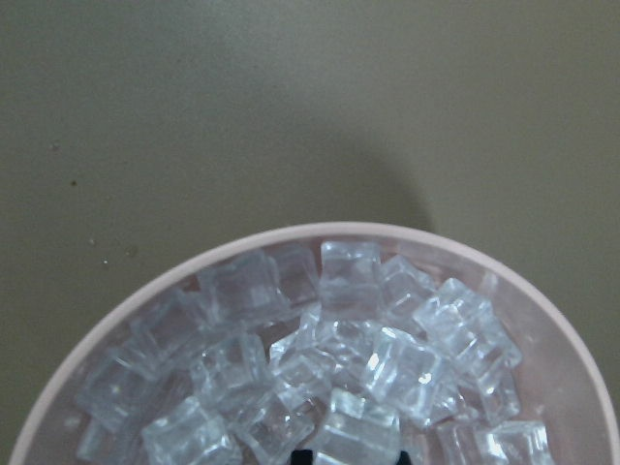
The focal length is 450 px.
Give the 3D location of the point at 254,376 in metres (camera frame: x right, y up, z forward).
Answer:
(-0.022, -0.057, 0.176)

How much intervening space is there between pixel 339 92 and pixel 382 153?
1.46 inches

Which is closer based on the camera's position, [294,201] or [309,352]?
[309,352]

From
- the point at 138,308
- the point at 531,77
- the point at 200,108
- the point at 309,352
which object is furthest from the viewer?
the point at 531,77

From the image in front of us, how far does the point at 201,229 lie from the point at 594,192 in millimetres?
213

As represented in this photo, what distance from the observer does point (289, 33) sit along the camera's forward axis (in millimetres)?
214

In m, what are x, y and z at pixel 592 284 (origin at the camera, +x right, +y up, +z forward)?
(0.160, -0.030, 0.254)

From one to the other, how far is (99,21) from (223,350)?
156 millimetres

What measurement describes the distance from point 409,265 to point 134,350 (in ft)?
0.330

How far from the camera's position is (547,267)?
0.249 metres

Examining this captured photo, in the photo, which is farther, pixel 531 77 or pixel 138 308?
pixel 531 77

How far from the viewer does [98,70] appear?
20.4 cm

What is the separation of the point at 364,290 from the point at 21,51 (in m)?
0.183

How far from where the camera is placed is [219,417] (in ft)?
0.574

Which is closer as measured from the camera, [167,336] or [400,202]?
[167,336]

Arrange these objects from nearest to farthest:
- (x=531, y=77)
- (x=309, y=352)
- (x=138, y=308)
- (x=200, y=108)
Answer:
(x=138, y=308) < (x=309, y=352) < (x=200, y=108) < (x=531, y=77)

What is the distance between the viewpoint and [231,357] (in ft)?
0.563

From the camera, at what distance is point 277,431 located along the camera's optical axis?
0.187 meters

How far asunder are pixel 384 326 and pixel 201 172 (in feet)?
0.370

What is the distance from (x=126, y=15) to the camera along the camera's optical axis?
0.203 m

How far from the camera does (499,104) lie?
0.233m

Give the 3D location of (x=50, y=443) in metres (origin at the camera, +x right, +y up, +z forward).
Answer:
(-0.080, -0.065, 0.137)

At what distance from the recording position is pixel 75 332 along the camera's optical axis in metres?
0.217
